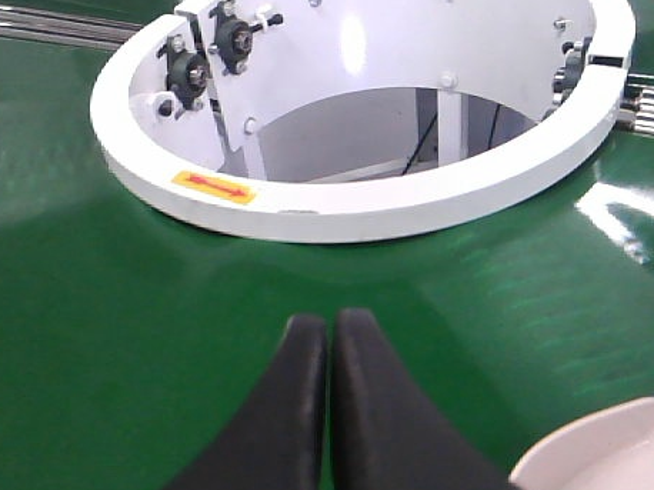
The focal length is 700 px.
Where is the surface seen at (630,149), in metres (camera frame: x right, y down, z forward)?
(0.276, -0.087, 0.636)

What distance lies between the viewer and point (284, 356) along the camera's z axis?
0.099 m

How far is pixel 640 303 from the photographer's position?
0.501m

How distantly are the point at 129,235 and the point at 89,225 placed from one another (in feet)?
0.151

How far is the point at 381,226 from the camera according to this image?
564 millimetres

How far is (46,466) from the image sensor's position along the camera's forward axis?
0.460m

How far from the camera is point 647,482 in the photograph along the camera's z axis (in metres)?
0.405

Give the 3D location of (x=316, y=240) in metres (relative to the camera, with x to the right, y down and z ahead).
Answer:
(-0.009, -0.003, 0.579)

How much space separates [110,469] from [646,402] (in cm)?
32.2

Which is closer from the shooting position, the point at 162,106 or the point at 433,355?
the point at 433,355

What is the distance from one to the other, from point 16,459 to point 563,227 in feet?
1.403

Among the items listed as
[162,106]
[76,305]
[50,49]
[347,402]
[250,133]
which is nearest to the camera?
[347,402]

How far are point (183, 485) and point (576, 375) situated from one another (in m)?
0.430

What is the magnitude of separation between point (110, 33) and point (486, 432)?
0.804 m

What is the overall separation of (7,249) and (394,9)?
0.673 metres

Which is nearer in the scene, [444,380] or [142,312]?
[444,380]

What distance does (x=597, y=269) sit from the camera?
52.9 cm

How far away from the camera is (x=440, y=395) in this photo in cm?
46.5

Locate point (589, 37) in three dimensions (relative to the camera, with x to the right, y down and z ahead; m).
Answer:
(0.281, -0.222, 0.740)

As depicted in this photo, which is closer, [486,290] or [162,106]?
[486,290]

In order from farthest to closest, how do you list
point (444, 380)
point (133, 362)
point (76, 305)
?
point (76, 305), point (133, 362), point (444, 380)

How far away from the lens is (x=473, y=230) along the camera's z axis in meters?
0.573

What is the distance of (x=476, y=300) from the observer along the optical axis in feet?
1.705
